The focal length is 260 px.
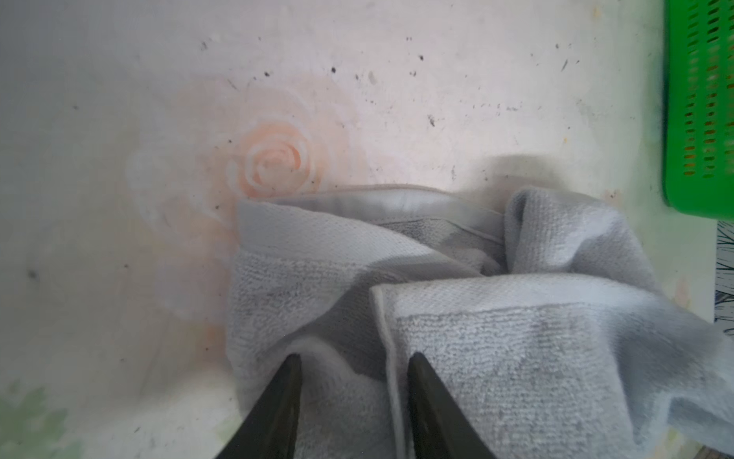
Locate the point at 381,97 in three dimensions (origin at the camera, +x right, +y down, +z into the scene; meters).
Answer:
(0.007, -0.061, 0.129)

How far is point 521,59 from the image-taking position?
0.174 meters

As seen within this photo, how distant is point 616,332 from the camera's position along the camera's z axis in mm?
126

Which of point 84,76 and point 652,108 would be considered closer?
point 84,76

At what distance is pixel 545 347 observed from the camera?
0.368 feet

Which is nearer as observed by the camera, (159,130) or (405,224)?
(159,130)

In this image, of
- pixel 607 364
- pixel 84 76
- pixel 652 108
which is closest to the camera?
pixel 84 76

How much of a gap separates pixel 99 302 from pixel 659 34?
458 millimetres

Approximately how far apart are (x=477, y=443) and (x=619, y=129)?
291 millimetres

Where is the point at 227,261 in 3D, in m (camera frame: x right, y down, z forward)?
(-0.055, 0.012, 0.103)

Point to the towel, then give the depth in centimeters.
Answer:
(519, 340), 11.1 centimeters

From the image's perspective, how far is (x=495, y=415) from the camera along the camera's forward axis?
0.100 metres

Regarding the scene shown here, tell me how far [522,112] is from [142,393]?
0.238m

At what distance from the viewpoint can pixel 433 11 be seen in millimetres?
140

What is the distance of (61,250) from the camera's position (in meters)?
0.081

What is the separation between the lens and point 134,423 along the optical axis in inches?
3.65

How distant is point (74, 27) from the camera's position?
0.078m

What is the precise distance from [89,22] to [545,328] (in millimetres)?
194
